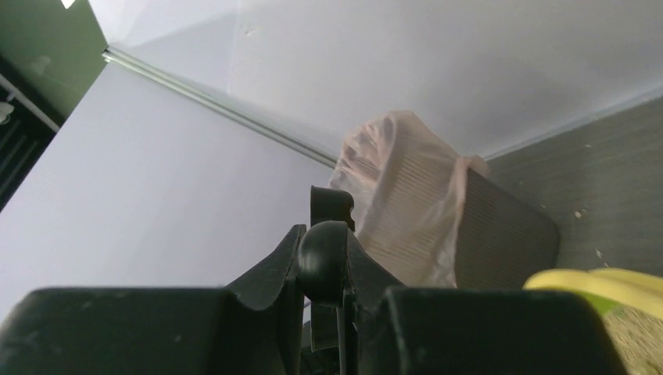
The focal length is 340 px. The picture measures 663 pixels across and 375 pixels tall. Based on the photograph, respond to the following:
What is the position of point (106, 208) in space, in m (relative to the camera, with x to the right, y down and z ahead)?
(-0.575, 0.043, 0.874)

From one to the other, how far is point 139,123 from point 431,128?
78.4 cm

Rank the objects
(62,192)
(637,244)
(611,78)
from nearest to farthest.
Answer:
(637,244), (611,78), (62,192)

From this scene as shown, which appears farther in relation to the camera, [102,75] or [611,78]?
[102,75]

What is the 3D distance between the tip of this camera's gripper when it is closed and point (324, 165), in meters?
0.923

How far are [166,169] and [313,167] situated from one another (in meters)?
0.421

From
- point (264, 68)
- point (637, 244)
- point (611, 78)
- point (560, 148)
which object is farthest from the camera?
point (264, 68)

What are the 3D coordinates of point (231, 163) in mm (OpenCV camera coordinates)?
(-279, -82, 987)

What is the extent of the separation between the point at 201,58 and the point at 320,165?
0.444m

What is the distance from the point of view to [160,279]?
876 millimetres

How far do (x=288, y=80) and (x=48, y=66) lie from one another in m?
2.312

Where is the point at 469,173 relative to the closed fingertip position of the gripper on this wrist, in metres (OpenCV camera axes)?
(0.192, -0.043, 0.299)

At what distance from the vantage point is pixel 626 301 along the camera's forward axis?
0.246m

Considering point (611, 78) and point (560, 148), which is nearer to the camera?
point (611, 78)

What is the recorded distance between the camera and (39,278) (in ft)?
2.628

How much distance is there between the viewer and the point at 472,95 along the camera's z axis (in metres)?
0.605

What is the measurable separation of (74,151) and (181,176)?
274 mm

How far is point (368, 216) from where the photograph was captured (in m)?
0.387

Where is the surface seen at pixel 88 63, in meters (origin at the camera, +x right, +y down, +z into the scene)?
(-1.530, -0.822, 2.143)

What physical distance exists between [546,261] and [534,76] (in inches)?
11.05

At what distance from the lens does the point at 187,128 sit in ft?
3.194

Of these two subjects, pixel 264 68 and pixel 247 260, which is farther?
pixel 247 260

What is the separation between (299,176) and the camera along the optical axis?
1.036 meters

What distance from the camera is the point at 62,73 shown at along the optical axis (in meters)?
2.227

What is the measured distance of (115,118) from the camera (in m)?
0.927

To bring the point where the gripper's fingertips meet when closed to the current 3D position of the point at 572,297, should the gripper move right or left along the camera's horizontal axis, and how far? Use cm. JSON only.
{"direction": "right", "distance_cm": 2.8}

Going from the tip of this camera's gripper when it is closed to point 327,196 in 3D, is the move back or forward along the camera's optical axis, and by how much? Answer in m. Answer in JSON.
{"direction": "forward", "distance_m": 0.052}
